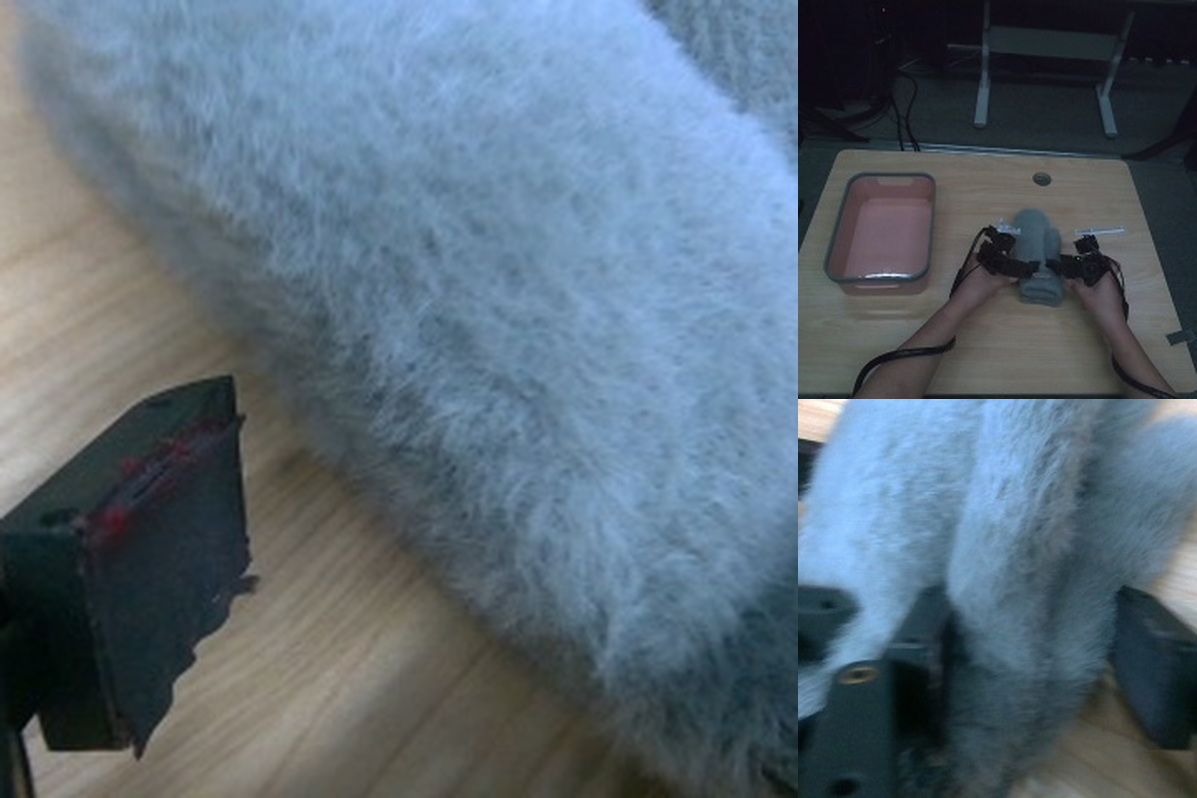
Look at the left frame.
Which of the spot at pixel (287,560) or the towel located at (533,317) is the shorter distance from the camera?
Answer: That would be the towel located at (533,317).
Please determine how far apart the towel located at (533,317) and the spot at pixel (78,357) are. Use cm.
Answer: Estimated: 7.2 centimeters.
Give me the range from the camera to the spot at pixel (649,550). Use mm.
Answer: The camera is 84 millimeters from the spot at pixel (649,550).
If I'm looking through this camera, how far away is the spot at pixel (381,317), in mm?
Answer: Somewhere near 86 millimeters.
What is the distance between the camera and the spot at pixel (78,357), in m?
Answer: That's 0.115 meters.
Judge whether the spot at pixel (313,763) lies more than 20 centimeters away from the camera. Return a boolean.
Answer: false
